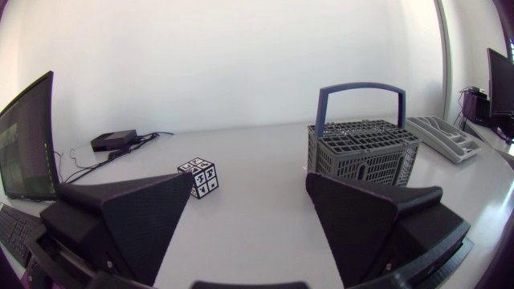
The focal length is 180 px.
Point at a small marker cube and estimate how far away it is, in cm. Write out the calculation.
Position in the image: (202, 168)
Endpoints: (192, 160), (210, 192)
Size in the image = √((210 − 192)² + (192 − 160)²) = 37 px
Actual size ≈ 8.0 cm
Depth = focal length × actual size / size in the image = 180 × 8.0 / 37 = 38.9 cm
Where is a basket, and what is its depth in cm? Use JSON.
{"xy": [365, 151], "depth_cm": 23.6}
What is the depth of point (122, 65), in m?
0.696
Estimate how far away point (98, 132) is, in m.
0.797
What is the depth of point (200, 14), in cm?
64.7
